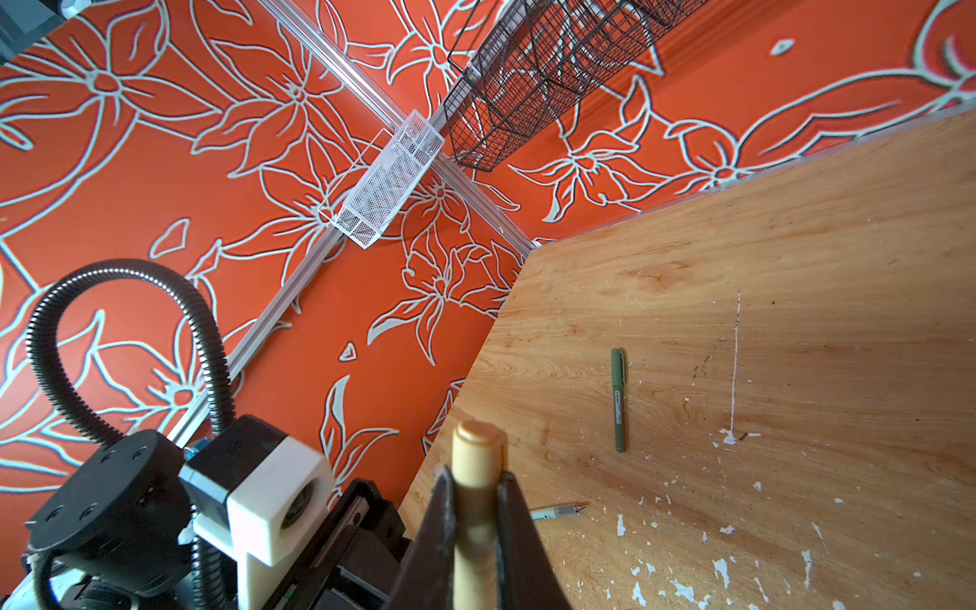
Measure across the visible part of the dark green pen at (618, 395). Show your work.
Real span ≈ 13.3 cm
Opposite edges: (618, 348), (618, 452)
Span in the image = 452 − 348 = 104 px
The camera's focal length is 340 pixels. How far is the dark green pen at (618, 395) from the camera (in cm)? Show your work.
Distance from the camera = focal length × real span / span in the image = 340 × 13.3 / 104 = 43.5 cm
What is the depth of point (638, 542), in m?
0.345
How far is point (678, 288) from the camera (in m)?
0.488
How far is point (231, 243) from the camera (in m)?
0.661
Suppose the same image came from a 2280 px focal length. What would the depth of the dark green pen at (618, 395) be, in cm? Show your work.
Distance from the camera = focal length × real span / span in the image = 2280 × 13.3 / 104 = 291.6 cm
